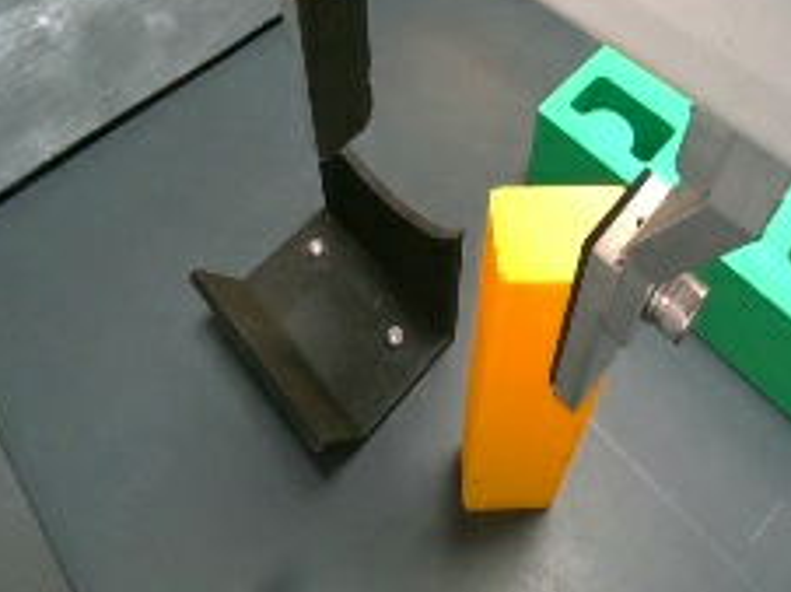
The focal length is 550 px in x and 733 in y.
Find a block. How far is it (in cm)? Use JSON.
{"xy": [519, 443], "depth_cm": 24.8}
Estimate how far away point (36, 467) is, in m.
0.308
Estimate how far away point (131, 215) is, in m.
0.390
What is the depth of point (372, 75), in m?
0.459
